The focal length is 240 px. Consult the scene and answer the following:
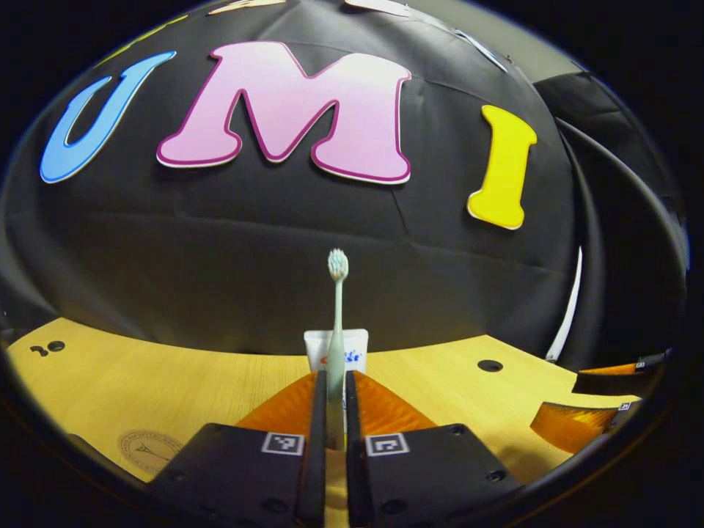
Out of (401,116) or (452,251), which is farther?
(452,251)

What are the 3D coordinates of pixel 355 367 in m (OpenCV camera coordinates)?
(0.003, 0.089, 0.164)

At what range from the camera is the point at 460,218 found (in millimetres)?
390

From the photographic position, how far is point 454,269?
41.1 cm

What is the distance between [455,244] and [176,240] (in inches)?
17.90

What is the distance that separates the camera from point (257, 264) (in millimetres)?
312

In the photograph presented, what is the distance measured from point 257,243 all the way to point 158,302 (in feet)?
0.662

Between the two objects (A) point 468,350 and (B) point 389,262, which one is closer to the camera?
(B) point 389,262

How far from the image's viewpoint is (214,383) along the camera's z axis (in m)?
0.245

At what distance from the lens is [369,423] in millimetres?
73

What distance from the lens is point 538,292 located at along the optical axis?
51.9 centimetres

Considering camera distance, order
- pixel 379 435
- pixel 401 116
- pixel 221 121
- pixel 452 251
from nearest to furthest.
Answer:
pixel 379 435 → pixel 221 121 → pixel 401 116 → pixel 452 251

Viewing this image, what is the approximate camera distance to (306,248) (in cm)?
32.6

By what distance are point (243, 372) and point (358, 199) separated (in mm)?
343

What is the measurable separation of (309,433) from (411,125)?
438mm

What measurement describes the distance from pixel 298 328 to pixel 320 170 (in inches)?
10.94

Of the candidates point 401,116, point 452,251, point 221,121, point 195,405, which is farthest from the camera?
point 452,251

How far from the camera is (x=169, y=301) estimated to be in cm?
28.0

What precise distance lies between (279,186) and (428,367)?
1.312 feet

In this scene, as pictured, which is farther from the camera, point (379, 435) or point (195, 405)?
point (195, 405)

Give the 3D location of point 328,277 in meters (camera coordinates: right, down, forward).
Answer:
(-0.035, 0.023, 0.347)

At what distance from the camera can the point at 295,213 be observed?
0.308 metres

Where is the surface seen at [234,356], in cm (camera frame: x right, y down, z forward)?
(-19.8, 17.9, 33.4)
